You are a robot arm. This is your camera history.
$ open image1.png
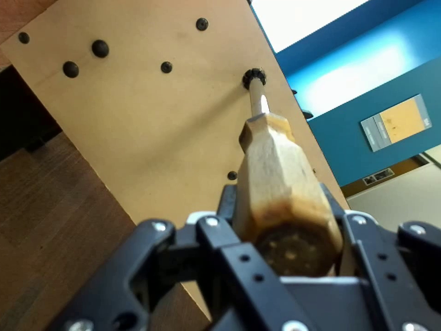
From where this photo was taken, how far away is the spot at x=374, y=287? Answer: 8.5 cm.
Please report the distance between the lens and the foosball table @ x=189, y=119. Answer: 44.9 cm.
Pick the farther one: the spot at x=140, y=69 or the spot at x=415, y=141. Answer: The spot at x=415, y=141.
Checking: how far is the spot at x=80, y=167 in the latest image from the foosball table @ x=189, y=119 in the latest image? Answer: 120.2 cm.
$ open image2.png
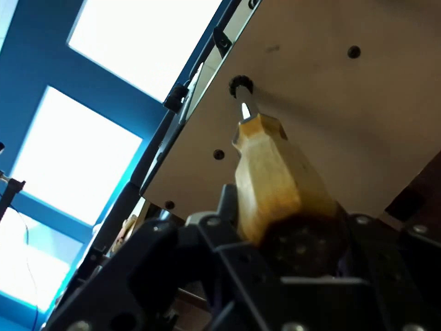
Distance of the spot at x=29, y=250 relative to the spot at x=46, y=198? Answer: 90.4 cm.
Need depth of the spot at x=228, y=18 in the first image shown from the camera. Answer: 39.3 cm.
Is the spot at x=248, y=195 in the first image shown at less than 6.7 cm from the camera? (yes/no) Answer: No.
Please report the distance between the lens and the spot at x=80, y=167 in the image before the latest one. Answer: 149.5 cm.
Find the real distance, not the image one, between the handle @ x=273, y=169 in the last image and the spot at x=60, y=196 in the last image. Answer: 487.1 cm.
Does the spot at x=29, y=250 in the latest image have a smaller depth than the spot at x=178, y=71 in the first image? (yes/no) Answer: No.
